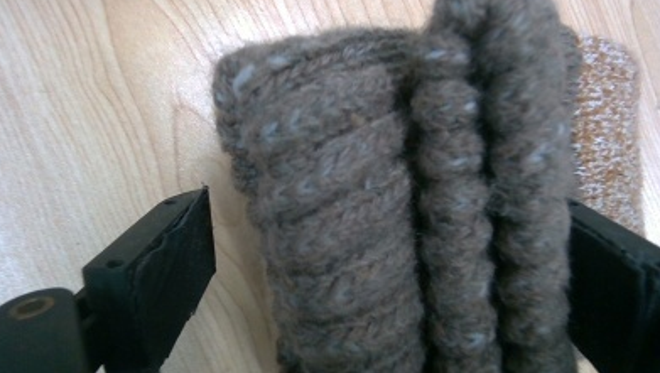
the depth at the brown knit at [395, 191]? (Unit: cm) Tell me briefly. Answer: Roughly 6.5cm from the viewpoint.
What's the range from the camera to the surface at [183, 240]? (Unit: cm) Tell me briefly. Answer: Depth: 7.9cm.
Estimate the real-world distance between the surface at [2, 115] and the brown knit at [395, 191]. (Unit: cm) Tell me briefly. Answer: Close to 12.1cm.
